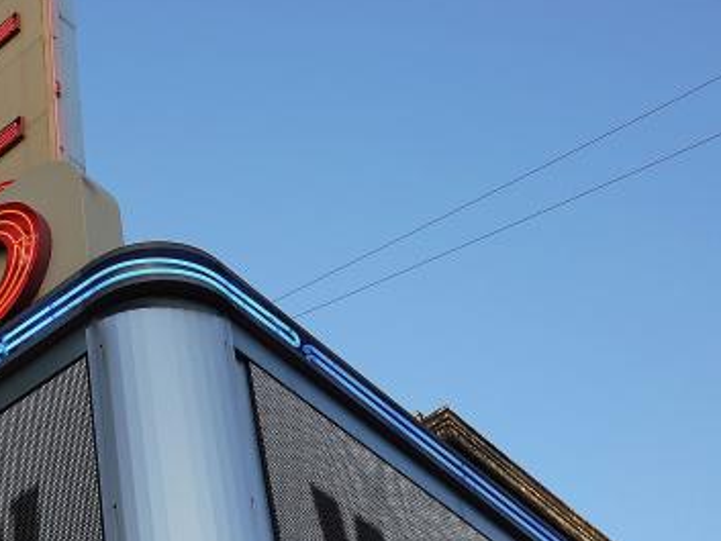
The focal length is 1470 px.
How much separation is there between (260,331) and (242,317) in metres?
0.15

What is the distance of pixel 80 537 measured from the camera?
19.0 ft

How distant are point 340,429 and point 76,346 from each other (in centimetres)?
139

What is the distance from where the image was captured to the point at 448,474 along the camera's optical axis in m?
7.91

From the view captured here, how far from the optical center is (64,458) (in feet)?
20.1

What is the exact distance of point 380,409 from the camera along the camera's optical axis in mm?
7520

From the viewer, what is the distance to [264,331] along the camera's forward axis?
22.2 ft

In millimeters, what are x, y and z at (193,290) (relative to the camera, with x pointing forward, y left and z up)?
(6469, 737, -88)

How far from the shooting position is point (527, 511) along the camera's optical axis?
28.1ft

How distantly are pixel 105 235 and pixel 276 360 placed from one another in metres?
1.61

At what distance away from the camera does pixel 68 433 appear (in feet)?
20.3

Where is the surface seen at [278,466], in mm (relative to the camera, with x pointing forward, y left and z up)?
(6312, 350, -842)

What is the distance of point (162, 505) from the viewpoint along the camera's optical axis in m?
5.68

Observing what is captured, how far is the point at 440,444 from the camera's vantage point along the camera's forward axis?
8.08 metres

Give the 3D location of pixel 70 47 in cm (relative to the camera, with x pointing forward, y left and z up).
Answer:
(1192, 235, 181)
